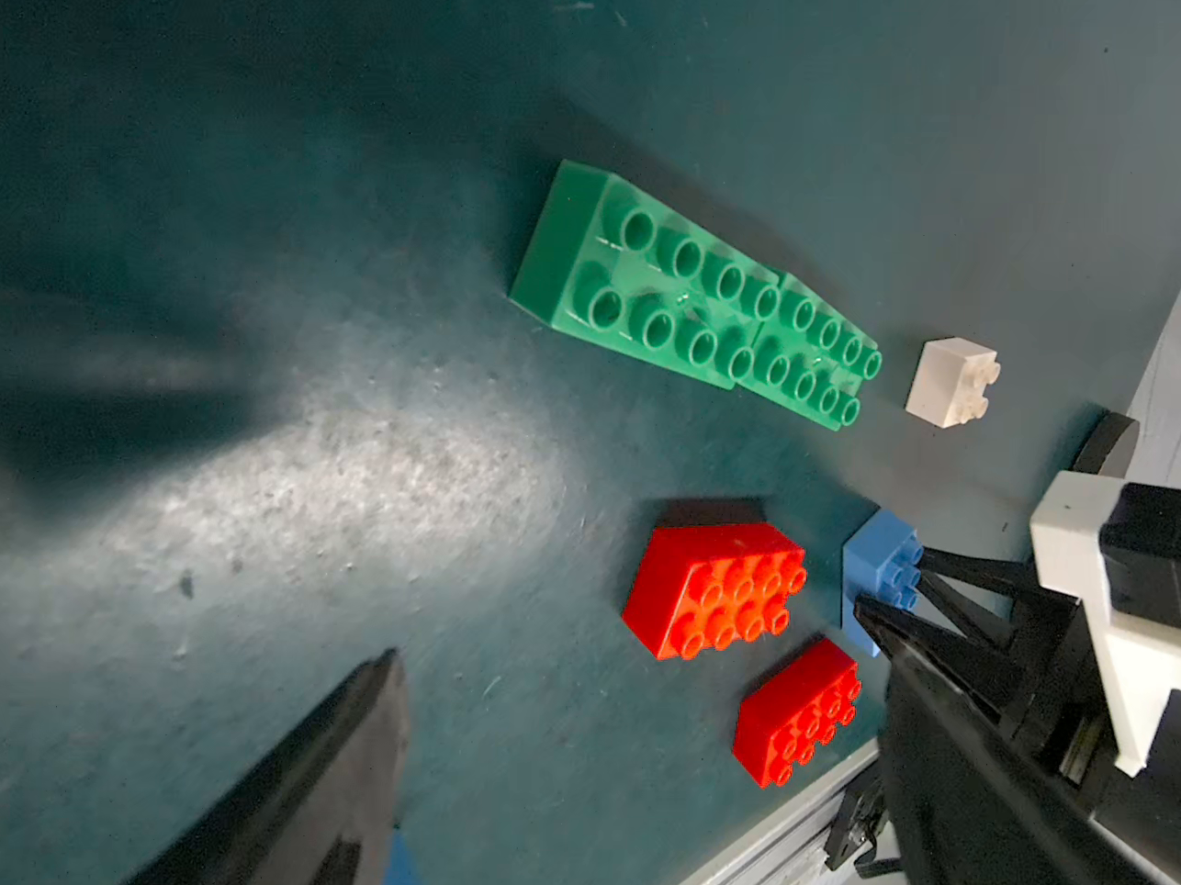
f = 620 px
> How wide should I open the fingers to get around the green brick @ (629, 277)?
1) 3.9 inches
2) 2.1 inches
3) 0.7 inches
4) 1.2 inches
4) 1.2 inches
> Give the depth of the green brick @ (629, 277) relative to the camera.
1) 8.8 inches
2) 1.7 inches
3) 3.0 inches
4) 5.2 inches
4) 5.2 inches
